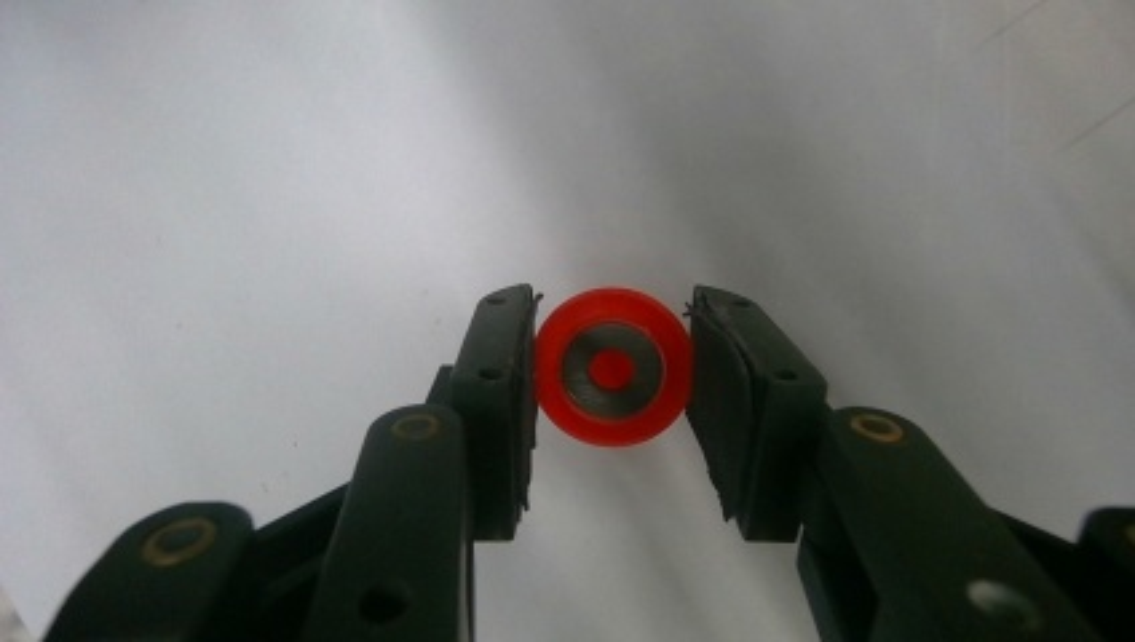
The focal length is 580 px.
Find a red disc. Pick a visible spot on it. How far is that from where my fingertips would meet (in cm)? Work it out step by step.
Where the fingertips would meet: pixel (612, 365), depth ≈ 11.2 cm
Red disc: pixel (611, 306), depth ≈ 8.7 cm
Forward = object depth − fingertip depth = 8.7 − 11.2 = -2.5 cm
Right of the fingertips ≈ -0.2 cm
Down from the fingertips ≈ -1.1 cm
Distance = √(forward² + right² + down²) = √((-2.5)² + (-0.2)² + (-1.1)²) = 2.7 cm
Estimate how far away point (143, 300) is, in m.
0.147
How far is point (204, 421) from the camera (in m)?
0.145
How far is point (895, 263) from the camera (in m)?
0.136
